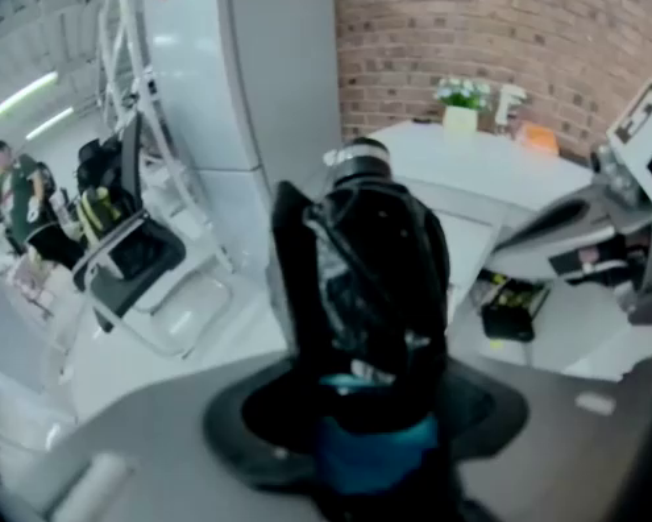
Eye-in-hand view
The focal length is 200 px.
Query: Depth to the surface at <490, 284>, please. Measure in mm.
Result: roughly 851 millimetres
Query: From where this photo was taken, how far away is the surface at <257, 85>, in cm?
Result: roughly 42.0 centimetres
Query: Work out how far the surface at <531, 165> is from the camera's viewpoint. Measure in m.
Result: roughly 0.281 metres
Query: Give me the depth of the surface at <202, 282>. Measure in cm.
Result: roughly 120.2 centimetres
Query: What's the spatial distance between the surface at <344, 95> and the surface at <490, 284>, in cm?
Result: roughly 122.4 centimetres
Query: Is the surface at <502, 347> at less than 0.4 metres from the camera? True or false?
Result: false
